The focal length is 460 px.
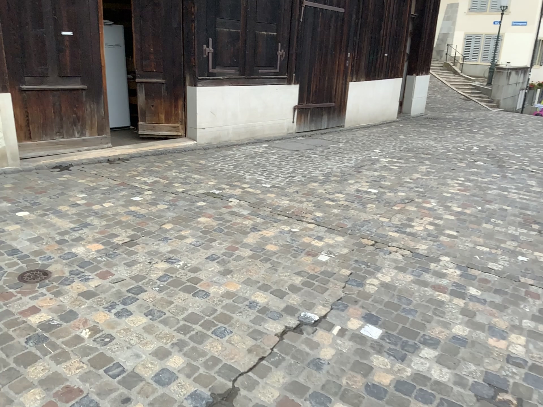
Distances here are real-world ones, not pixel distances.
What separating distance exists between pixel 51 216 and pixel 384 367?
2.80 metres

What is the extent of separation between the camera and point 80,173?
4852mm

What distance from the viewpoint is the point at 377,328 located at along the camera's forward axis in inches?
94.6

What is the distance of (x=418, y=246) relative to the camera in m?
3.48

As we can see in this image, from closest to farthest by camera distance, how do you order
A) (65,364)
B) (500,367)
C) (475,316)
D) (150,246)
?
(65,364)
(500,367)
(475,316)
(150,246)

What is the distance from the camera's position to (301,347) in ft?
7.31

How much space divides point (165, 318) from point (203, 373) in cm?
48

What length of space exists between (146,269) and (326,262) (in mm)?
1197

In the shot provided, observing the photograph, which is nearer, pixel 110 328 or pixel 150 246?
pixel 110 328

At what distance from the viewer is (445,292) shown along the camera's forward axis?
279 centimetres

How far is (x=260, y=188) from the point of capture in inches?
187

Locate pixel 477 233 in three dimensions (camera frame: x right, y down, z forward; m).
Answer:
(1.75, 0.25, 3.79)

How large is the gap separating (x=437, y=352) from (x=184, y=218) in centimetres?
225

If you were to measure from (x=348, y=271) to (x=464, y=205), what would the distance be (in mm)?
2103

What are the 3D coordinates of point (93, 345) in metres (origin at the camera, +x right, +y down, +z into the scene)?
(-0.82, 0.67, 2.15)

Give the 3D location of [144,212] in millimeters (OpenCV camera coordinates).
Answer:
(-1042, 70, 3865)

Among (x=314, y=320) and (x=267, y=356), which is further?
(x=314, y=320)

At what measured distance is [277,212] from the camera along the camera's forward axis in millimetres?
4070

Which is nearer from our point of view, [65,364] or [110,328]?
[65,364]

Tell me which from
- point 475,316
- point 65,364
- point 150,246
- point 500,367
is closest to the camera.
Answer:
point 65,364

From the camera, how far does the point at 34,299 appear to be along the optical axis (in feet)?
8.16

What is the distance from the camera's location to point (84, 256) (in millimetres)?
3014

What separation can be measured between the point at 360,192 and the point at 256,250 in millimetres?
1902
